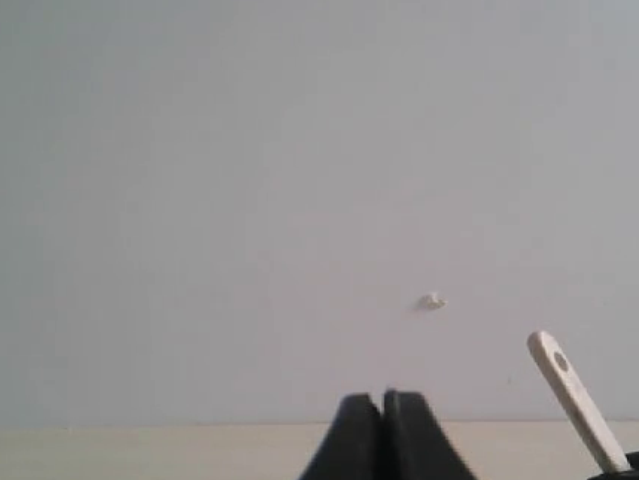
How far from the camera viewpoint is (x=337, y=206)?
686 millimetres

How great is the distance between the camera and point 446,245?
69.7 cm

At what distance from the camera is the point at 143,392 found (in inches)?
28.65

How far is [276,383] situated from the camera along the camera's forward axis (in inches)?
28.66

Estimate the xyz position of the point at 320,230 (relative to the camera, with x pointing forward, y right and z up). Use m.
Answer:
(0.691, 0.002, 0.009)

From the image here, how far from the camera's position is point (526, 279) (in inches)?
27.80

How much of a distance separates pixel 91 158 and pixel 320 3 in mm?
244

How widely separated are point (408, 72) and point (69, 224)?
1.102ft

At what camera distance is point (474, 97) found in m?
0.663

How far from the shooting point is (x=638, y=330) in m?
0.721

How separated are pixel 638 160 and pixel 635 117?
0.135 feet

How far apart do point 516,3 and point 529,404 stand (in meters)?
0.392

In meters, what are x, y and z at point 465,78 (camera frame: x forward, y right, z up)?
(0.658, 0.132, 0.146)

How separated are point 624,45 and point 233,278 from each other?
41.9 cm

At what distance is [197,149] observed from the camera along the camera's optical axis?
671 mm

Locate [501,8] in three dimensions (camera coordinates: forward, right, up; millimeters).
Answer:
(644, 161, 205)

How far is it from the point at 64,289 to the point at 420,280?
0.333m

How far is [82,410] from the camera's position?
2.398ft
